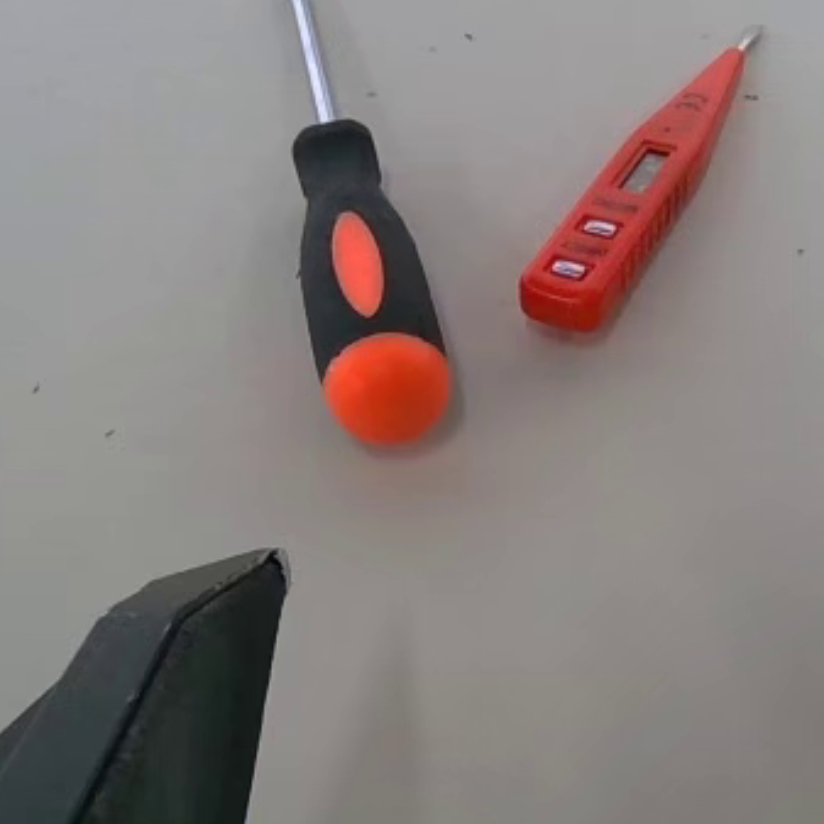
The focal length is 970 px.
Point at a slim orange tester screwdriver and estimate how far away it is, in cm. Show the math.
Location: (580, 277)
Endpoints: (618, 152), (686, 205)
Span in the image = sqrt((686 - 618)^2 + (205 - 152)^2) = 86 px
Actual span ≈ 1.7 cm
Distance = focal length * actual span / span in the image = 970 * 1.7 / 86 = 19.2 cm
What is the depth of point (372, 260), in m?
0.177
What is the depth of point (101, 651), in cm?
7.1
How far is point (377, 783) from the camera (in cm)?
14.1
